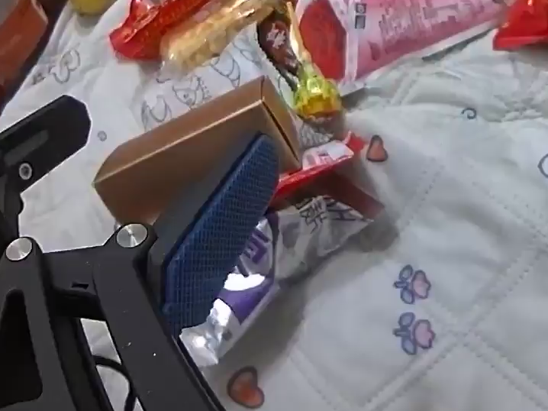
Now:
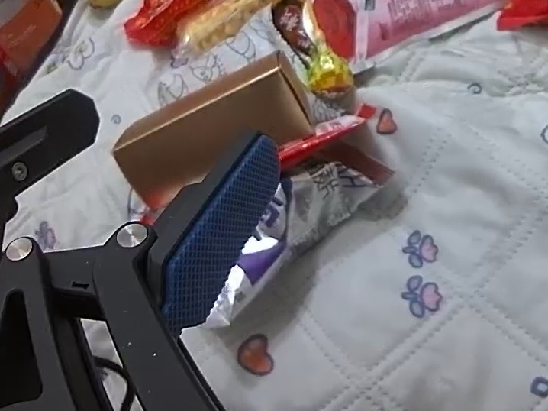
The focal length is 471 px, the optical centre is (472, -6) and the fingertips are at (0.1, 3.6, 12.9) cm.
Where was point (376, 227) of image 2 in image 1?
[367, 259]
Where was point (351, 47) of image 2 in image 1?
[340, 68]
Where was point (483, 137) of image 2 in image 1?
[479, 171]
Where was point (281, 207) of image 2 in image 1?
[268, 243]
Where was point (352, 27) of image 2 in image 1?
[341, 47]
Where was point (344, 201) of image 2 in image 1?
[333, 233]
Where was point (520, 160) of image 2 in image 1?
[517, 196]
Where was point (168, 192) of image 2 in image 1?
[154, 215]
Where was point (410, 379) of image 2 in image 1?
out of view
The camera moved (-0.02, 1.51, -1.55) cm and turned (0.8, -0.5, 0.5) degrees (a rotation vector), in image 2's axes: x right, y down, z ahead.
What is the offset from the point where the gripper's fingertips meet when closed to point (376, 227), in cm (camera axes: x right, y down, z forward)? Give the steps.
Same point in image 1: (367, 259)
Lens distortion: too large to triangulate
Estimated depth ≈ 21.0 cm
Right of the camera ≈ -4.8 cm
Down from the camera ≈ 11.5 cm
Offset = (right, down, depth) − fingertips = (-4.8, 11.5, 21.0) − (0.1, 3.6, 12.9) = (-4.9, 7.9, 8.1) cm
Is that point where the fingertips would close? no
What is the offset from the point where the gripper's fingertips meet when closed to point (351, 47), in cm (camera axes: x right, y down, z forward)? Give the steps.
Same point in image 1: (340, 68)
Lens distortion: small
Corrected for the turn = (340, 68) rotated by (-0.8, 0.5, -0.5) degrees = (345, 76)
Parallax in y = 76 − 47 = 29 px
Pixels from centre = 76 − (-6) = 82 px
Depth = (focal length × move down − pixels from centre × move ahead) ÷ parallax = (471 × 1.51 − 82 × (-1.55)) ÷ 29 = (711.21 − (-127.1)) ÷ 29 = 838.31 ÷ 29 = 28.9 cm
Right of the camera ≈ -7.6 cm
Down from the camera ≈ 3.4 cm
Offset = (right, down, depth) − fingertips = (-7.6, 3.4, 28.9) − (0.1, 3.6, 12.9) = (-7.7, -0.2, 16.0) cm
Is that point where the fingertips would close? no
